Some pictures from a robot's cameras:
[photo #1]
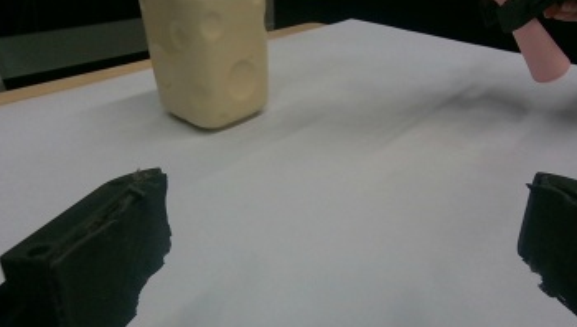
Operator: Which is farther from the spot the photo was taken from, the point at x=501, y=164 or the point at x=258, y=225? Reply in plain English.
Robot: The farther one is the point at x=501, y=164.
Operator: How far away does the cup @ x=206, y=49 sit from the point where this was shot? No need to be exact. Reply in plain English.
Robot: Estimated at 276 millimetres.
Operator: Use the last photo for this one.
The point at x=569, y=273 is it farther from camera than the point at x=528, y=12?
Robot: nope
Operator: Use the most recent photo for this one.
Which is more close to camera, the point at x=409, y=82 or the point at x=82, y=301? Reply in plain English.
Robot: The point at x=82, y=301.
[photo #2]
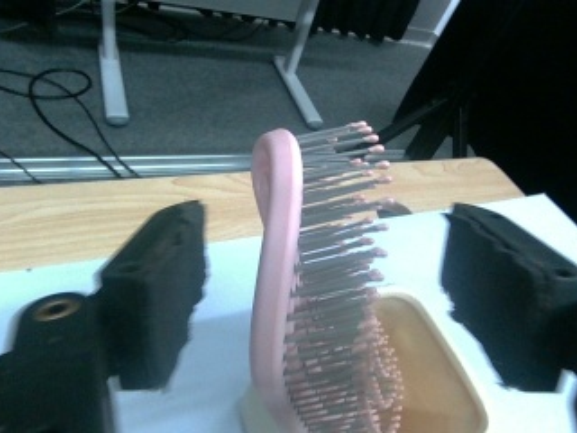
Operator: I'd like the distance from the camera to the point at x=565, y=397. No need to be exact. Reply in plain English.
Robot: I'd estimate 324 millimetres.
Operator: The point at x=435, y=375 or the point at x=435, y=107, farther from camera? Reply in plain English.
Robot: The more distant is the point at x=435, y=107.
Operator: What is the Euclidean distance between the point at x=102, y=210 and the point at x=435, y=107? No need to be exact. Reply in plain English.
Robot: ~1328 millimetres
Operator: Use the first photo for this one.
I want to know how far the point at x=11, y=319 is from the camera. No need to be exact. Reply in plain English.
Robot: About 58 millimetres from the camera.
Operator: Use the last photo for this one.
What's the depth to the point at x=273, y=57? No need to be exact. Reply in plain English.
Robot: Roughly 1857 millimetres.
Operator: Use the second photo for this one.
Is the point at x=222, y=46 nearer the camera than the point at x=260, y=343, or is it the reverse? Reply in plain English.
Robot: That would be the point at x=260, y=343.
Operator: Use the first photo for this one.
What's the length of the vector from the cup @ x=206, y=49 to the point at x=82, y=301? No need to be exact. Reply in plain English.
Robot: About 241 millimetres.
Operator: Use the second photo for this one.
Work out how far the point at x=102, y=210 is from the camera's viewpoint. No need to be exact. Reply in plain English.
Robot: It's 333 millimetres away.
